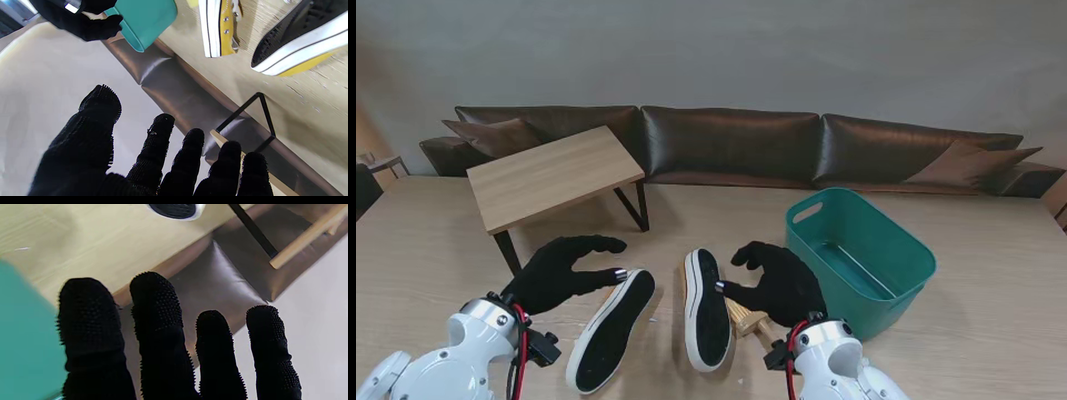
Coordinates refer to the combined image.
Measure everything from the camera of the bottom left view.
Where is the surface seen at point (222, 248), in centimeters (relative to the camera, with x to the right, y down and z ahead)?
(11.6, -12.6, 58.6)

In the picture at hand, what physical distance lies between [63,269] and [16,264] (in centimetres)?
6.9

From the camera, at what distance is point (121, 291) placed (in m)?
0.564

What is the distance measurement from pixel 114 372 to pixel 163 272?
501 millimetres

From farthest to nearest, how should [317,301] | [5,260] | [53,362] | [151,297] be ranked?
[317,301], [5,260], [53,362], [151,297]

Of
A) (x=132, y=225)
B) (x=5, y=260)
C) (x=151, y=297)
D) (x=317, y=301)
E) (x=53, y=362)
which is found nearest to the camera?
(x=151, y=297)

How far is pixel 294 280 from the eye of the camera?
1.834 feet

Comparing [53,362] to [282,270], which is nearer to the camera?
[53,362]

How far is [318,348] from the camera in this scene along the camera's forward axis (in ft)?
1.718

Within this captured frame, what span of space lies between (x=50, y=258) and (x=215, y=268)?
34.6 cm

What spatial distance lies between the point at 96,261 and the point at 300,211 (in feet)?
1.691

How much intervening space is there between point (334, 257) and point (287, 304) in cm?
18.2

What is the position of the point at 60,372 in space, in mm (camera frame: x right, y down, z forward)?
(-85, 55, 208)

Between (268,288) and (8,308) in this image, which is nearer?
(8,308)

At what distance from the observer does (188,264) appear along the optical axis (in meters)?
0.581

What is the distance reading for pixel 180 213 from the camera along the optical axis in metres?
0.293

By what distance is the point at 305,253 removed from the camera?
0.579 metres

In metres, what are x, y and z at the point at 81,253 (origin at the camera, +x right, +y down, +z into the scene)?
(-0.115, -0.060, 0.356)

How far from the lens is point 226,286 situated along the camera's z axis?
0.566m

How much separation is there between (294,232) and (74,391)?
0.637 meters

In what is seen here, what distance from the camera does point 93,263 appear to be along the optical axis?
398mm

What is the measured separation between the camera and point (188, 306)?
0.562 meters
